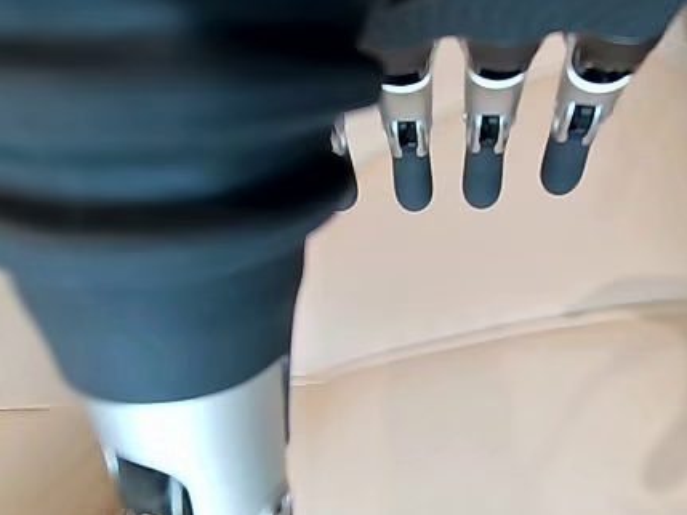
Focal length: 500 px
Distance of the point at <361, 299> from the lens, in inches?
Approximately 15.9 in
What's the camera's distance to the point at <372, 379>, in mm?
Approximately 374 mm
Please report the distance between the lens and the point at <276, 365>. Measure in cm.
Approximately 7.2 cm
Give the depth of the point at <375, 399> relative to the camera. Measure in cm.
Approximately 36.6 cm
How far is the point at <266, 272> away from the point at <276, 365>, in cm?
Approximately 1.6 cm
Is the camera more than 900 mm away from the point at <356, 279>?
Nope
